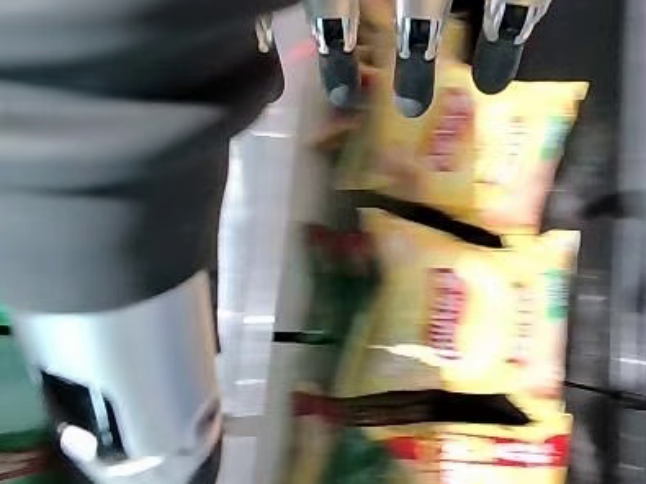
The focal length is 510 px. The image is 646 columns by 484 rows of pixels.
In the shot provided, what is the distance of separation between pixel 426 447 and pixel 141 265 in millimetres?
523

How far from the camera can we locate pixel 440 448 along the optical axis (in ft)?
1.743

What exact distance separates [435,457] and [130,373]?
0.518 meters

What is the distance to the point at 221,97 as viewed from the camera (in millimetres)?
59

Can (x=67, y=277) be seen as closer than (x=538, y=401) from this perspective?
Yes

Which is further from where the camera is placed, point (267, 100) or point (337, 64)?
point (337, 64)

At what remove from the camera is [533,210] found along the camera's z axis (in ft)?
1.733

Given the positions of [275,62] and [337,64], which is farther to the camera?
[337,64]

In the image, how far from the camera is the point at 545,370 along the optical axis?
52.0 centimetres

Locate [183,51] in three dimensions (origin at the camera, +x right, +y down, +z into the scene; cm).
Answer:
(-1.4, -2.0, 5.3)

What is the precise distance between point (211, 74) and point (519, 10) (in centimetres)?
11.4

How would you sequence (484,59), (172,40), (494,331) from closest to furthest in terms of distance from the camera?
(172,40)
(484,59)
(494,331)

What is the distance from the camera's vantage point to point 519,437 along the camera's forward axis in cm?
52.8

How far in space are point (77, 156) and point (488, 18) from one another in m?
0.135

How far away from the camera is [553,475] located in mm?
527

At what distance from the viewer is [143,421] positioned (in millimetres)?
78

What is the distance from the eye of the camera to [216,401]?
9.0 cm

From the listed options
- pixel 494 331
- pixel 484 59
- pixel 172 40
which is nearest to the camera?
pixel 172 40

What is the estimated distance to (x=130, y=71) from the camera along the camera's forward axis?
0.052 metres

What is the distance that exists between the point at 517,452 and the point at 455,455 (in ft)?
0.205

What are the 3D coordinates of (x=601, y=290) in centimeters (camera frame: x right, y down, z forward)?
(27.7, 4.8, 51.1)

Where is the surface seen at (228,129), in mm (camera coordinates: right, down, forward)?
(-11, -13, 61)

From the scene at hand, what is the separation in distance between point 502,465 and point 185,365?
534 millimetres
